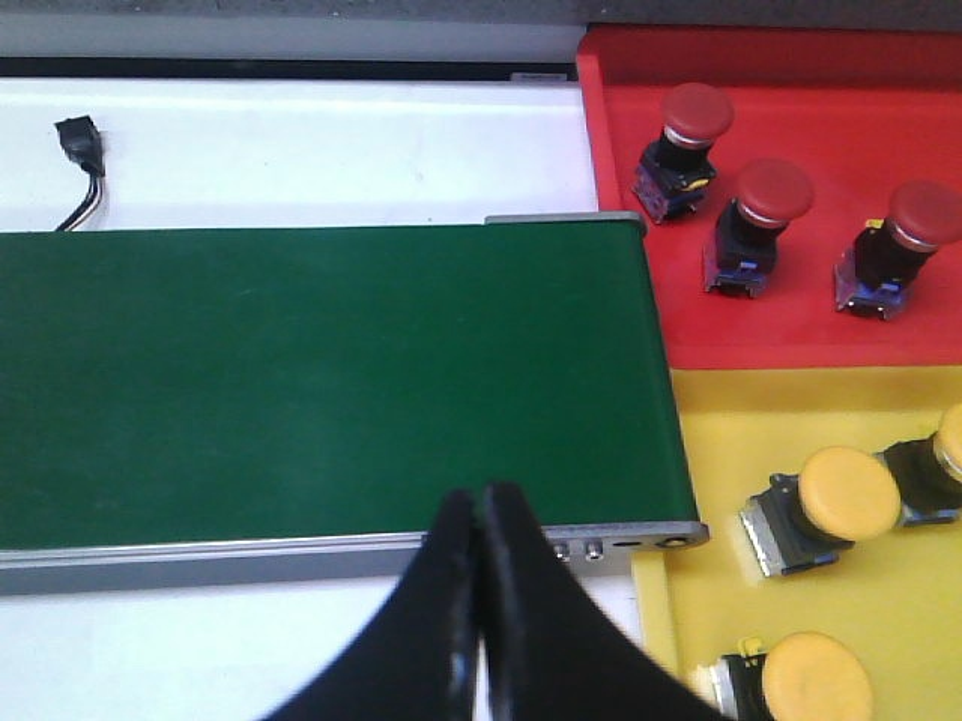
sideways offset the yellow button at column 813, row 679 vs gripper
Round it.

Around 11 cm right.

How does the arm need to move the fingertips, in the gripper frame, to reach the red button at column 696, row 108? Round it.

Shift 11 cm right, 5 cm up and 31 cm forward.

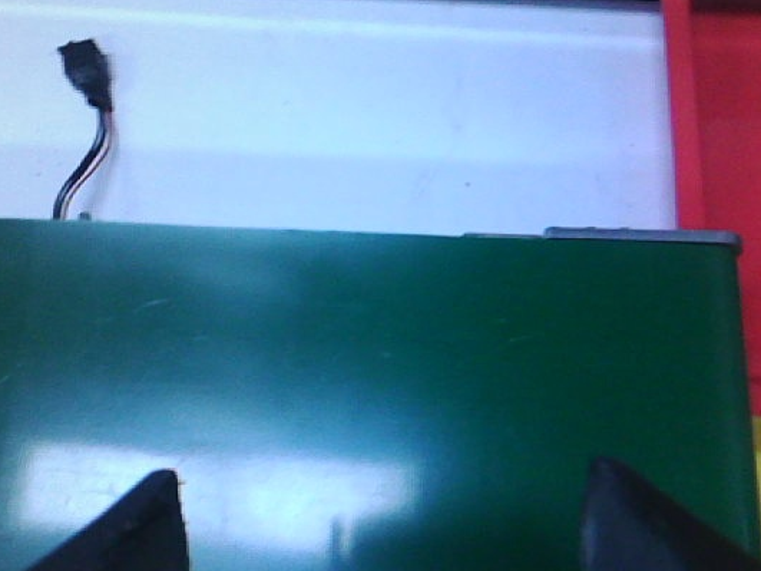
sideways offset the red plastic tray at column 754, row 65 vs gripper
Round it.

Around 20 cm right.

